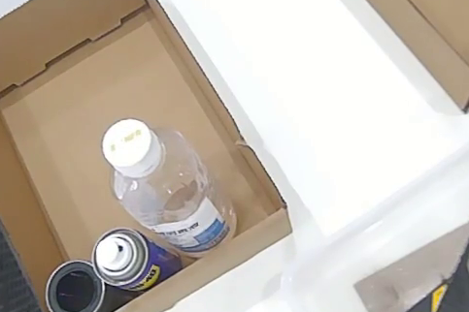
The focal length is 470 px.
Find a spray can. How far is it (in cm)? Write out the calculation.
Location: (130, 260)
Edges: (119, 288), (148, 239)
Span in pixels = sqrt((148 - 119)**2 + (288 - 239)**2) = 57 px
Actual span ~ 4.1 cm
Distance = focal length * actual span / span in pixels = 470 * 4.1 / 57 = 33.8 cm
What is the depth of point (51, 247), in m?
0.442
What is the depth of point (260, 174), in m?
0.400
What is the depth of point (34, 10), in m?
0.449
